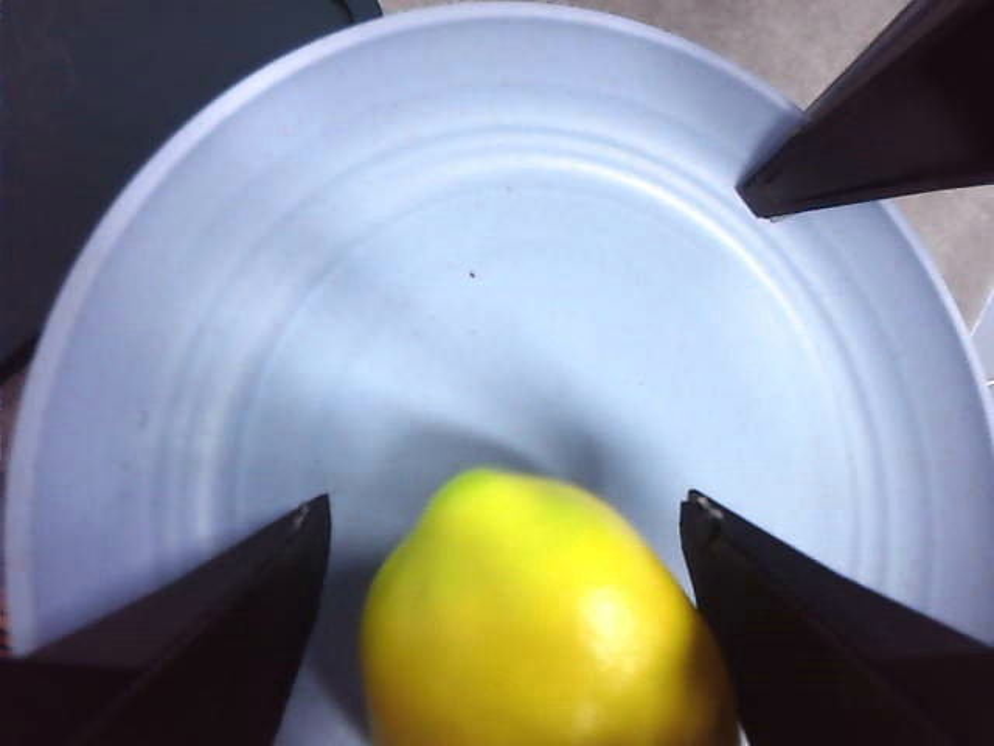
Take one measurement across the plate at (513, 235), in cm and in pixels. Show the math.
Actual span ≈ 19.6 cm
Edge pixels: (15, 439), (943, 287)
Span in the image = sqrt((943 - 15)^2 + (439 - 287)^2) = 940 px
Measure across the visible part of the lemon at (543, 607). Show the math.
Actual span ≈ 5.1 cm
Edge pixels: (365, 607), (693, 607)
Span in the image = 693 - 365 = 328 px
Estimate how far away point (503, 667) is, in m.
0.09
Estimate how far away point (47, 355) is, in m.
0.11
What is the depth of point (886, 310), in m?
0.18
